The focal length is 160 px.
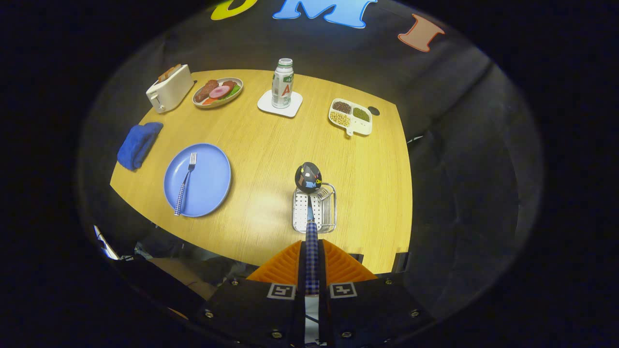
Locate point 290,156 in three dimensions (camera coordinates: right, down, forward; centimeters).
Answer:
(-5.8, -7.1, 39.8)

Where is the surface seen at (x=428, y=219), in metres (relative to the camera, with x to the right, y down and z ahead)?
(0.420, 0.162, 0.450)

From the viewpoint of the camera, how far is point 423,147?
2.006 feet

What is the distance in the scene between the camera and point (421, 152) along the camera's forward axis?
619 millimetres

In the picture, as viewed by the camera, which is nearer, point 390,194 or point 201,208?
point 201,208

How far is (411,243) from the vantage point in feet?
1.338

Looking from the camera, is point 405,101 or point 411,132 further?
point 411,132

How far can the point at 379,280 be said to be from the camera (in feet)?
0.209

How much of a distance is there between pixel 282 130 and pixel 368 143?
10.41 inches

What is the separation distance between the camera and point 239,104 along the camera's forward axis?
1.448 ft

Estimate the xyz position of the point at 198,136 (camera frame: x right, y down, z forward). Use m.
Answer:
(-0.344, -0.153, 0.367)

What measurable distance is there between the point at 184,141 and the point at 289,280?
0.511 metres

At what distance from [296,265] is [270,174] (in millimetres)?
302

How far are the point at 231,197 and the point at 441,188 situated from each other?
0.698 meters

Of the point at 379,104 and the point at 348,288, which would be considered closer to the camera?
the point at 348,288

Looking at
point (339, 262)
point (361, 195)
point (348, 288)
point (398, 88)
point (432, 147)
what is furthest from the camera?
point (432, 147)

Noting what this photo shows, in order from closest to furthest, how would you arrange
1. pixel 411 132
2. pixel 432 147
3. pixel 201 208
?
pixel 201 208 → pixel 432 147 → pixel 411 132

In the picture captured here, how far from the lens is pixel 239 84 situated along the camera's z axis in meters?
0.458

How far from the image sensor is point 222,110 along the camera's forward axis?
1.374 ft

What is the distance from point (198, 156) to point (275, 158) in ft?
0.701

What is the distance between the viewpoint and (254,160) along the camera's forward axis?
1.230ft

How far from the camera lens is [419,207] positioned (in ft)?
1.572

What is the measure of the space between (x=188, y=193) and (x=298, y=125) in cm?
37.2
